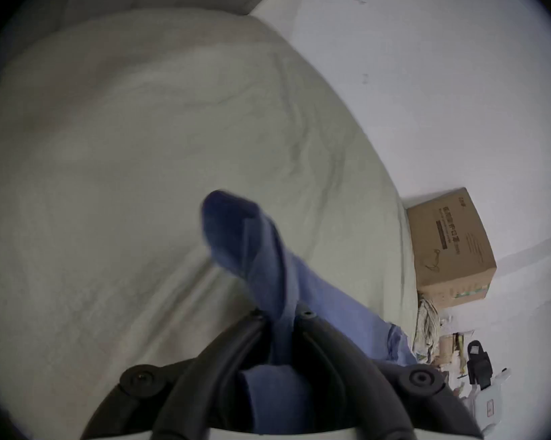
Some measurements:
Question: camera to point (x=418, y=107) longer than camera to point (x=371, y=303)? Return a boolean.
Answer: True

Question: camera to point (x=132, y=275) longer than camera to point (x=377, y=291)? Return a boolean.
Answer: False

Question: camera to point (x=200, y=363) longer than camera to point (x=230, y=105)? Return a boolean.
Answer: False

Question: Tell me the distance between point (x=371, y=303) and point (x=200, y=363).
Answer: About 38.7 centimetres

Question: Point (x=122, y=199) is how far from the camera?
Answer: About 11.8 centimetres

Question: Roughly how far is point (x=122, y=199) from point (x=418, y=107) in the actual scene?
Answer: About 111.1 centimetres

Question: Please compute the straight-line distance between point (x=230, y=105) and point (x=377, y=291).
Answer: About 46.5 centimetres

